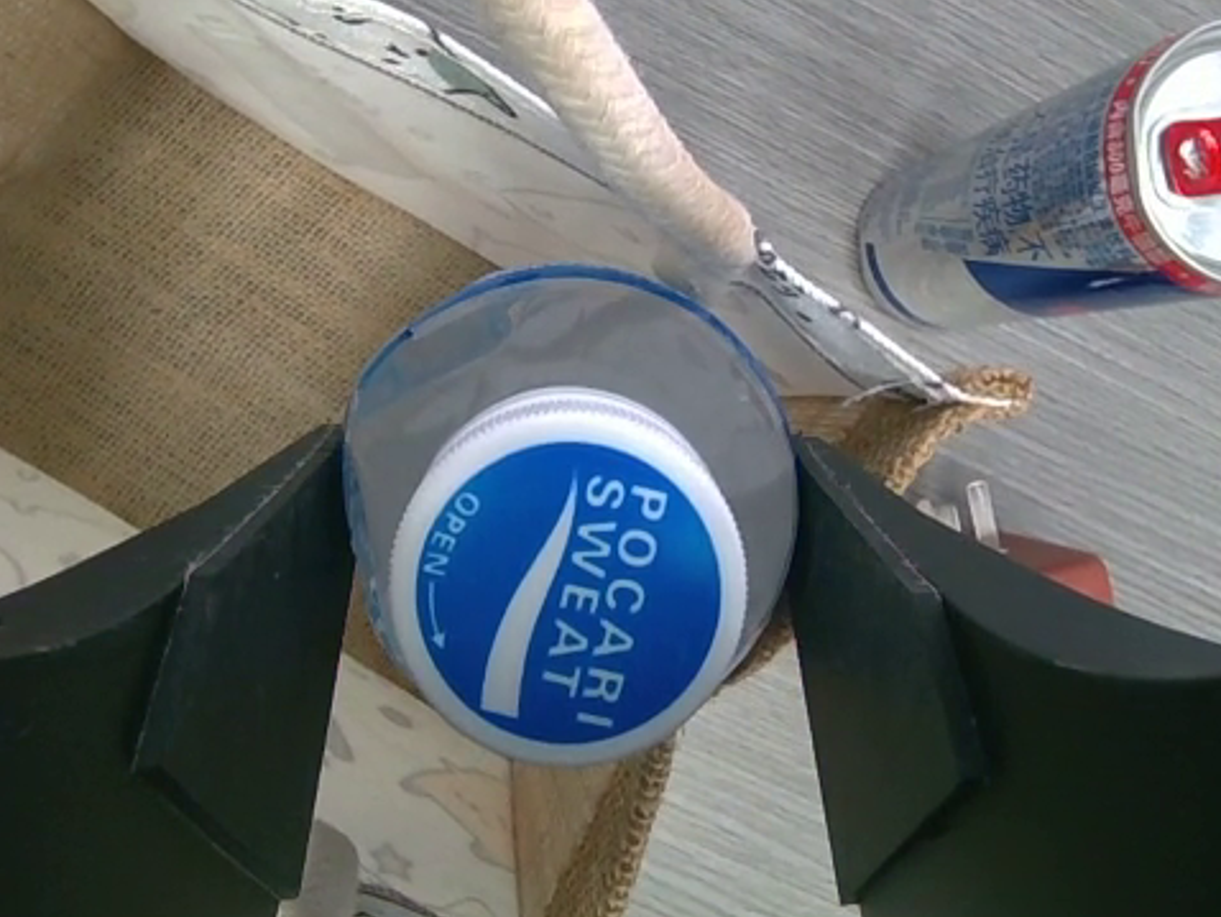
estimated width of the pocari sweat bottle near (573, 481)	0.054 m.
the can near (1204, 169) depth (from camera)	0.184 m.
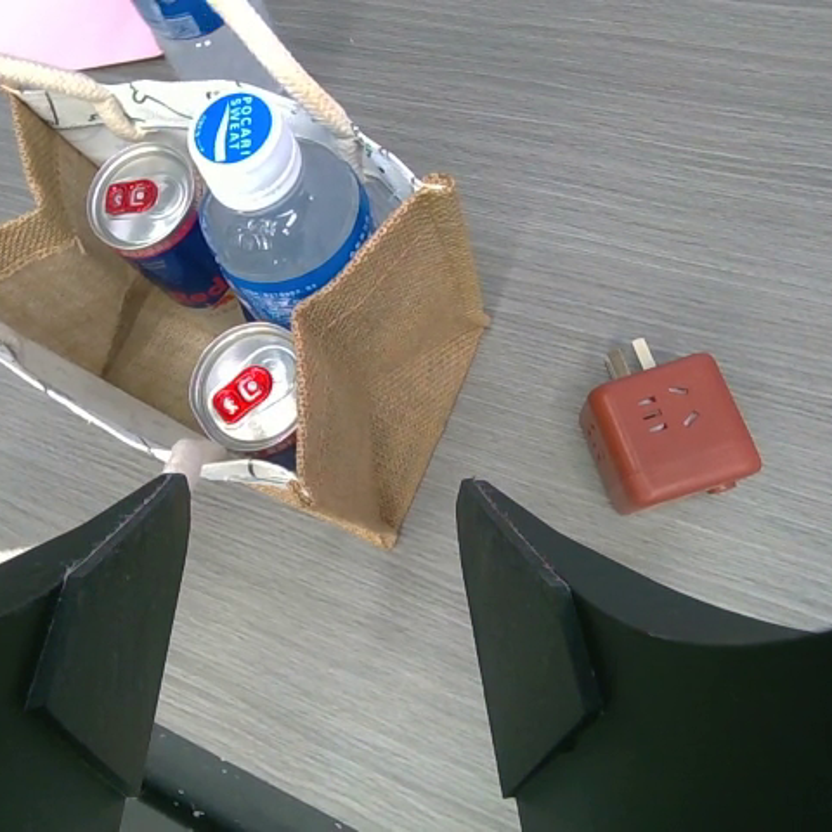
estimated width of the blue-capped bottle near (286, 221)	0.065 m.
the red plug adapter near (664, 429) depth (from camera)	0.292 m.
